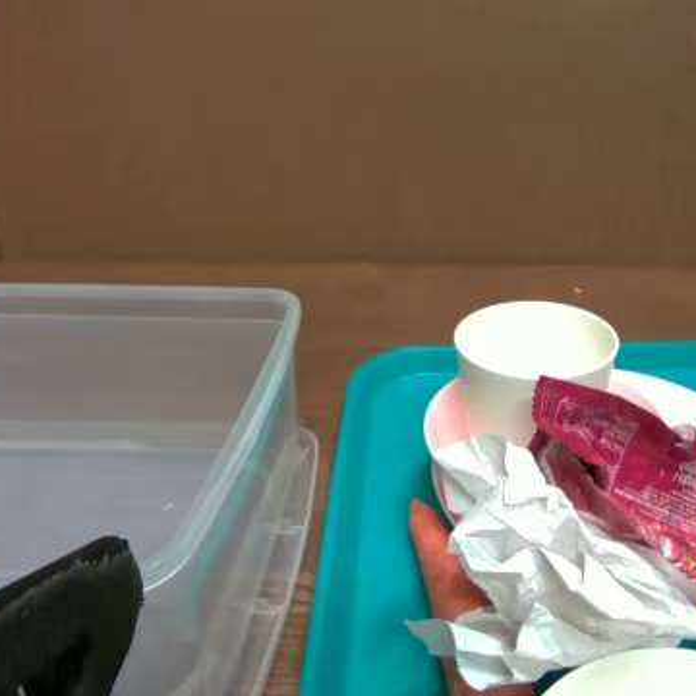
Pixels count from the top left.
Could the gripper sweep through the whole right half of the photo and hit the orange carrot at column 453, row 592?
yes
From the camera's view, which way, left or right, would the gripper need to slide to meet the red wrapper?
right
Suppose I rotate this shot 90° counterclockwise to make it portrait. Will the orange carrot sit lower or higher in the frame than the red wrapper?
lower
